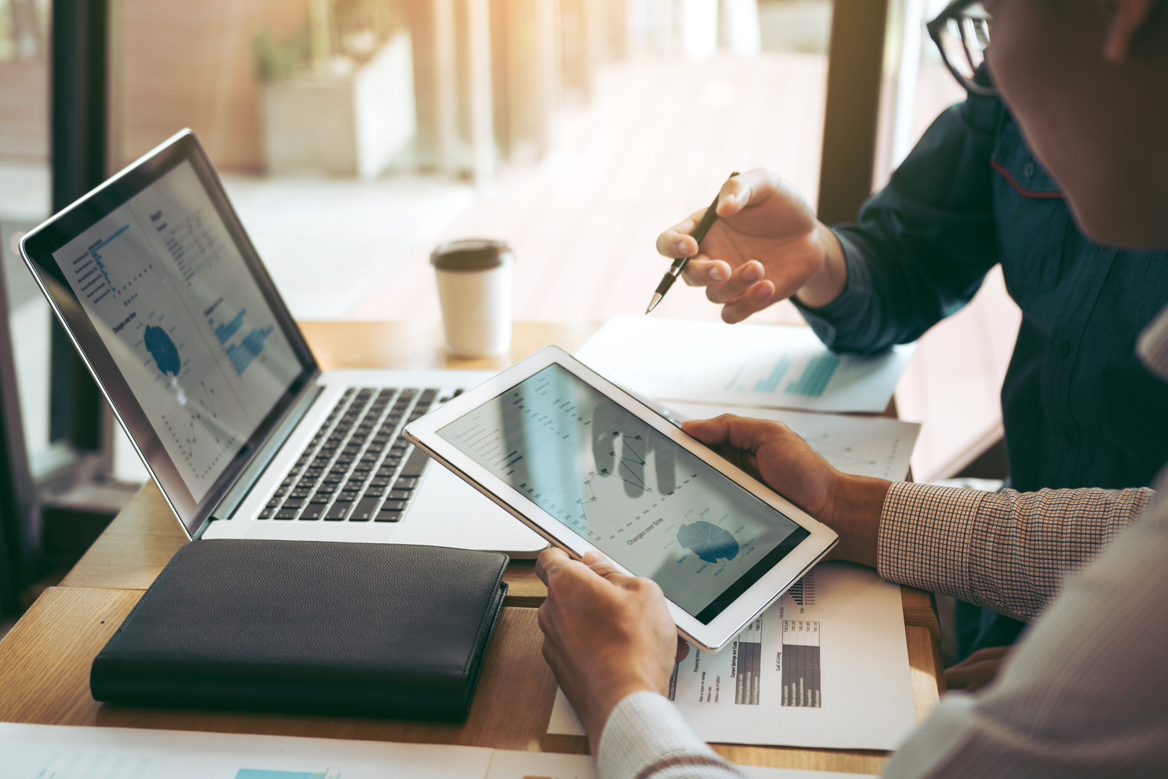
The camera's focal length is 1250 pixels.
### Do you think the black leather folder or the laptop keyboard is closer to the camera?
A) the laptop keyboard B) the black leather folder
B)

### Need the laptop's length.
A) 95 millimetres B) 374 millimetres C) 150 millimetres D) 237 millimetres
B)

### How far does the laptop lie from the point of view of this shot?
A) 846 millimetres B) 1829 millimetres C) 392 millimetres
A)

